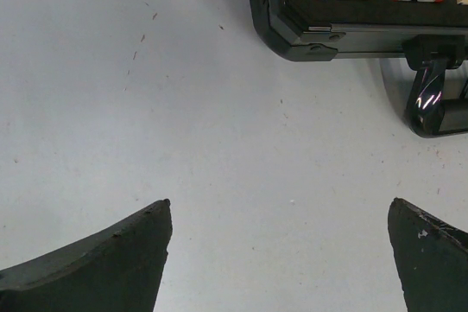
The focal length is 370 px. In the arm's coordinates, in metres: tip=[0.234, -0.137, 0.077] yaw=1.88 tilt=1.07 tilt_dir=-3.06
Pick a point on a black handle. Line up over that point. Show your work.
Black handle: pixel (439, 117)
Where the gripper would land: (234, 214)
Offset right in the image ≈ 0.136 m
Offset up in the image ≈ 0.066 m
Image right, in the arm's axes = (cos(yaw), sin(yaw)) = (cos(1.88), sin(1.88)) = (-0.304, 0.953)
Image up, in the arm's axes = (-sin(yaw), cos(yaw)) = (-0.953, -0.304)
Move = offset right × image right + offset up × image up = 0.136 × (-0.304, 0.953) + 0.066 × (-0.953, -0.304) = (-0.104, 0.110) m
Target = tip + move = (0.234, -0.137) + (-0.104, 0.110) = (0.130, -0.027) m
Length of the move = √((-0.104)² + 0.110²) = 0.151 m
Lined up already (within 0.02 m)? 0.151 ≥ 0.02, so no
